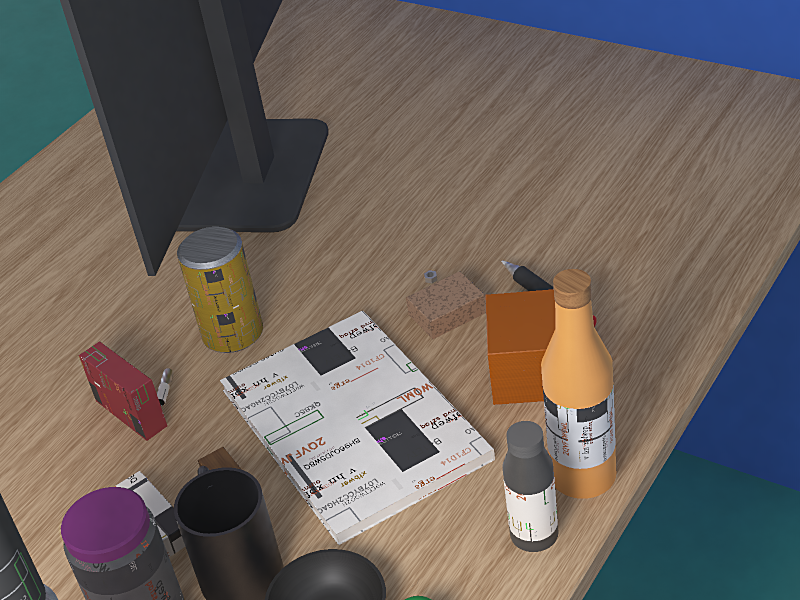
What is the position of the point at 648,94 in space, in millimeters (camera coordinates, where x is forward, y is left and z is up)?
(1702, -306, 253)

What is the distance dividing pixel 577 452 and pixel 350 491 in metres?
0.211

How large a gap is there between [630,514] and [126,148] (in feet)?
1.906

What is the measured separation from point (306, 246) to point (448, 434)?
0.359 metres

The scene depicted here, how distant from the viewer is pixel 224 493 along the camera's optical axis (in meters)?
1.195

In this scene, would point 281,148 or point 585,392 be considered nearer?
point 585,392

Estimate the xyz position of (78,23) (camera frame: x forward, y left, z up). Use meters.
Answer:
(1.209, 0.281, 0.242)

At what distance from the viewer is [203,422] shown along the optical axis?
136.7 cm

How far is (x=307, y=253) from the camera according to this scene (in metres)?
1.549

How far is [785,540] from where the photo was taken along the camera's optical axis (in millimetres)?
2078

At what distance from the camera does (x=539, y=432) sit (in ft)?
3.703

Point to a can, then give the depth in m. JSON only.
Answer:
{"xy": [220, 289], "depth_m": 1.379}

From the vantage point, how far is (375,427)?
4.301 ft

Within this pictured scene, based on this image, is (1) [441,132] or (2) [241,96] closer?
(2) [241,96]

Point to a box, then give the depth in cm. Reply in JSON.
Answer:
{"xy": [123, 390], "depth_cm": 132.2}

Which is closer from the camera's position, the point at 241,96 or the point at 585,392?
the point at 585,392

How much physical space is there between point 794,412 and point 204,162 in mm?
1006

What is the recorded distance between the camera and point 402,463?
1272mm

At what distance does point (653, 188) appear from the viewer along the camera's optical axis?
155.9 centimetres
